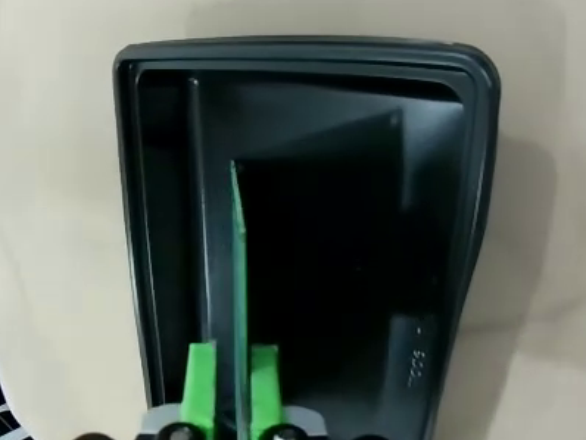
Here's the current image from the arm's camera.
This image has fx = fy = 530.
The nearer to the camera, of point x=483, y=367 and point x=36, y=302, is point x=483, y=367.
The vector from point x=36, y=302 to point x=511, y=353 has a length of 33.7 centimeters.
The camera is separated from point x=412, y=334 by 16.8 centimeters.
The depth of point x=90, y=114 exceeds that of point x=511, y=353 by 10.4 centimeters.
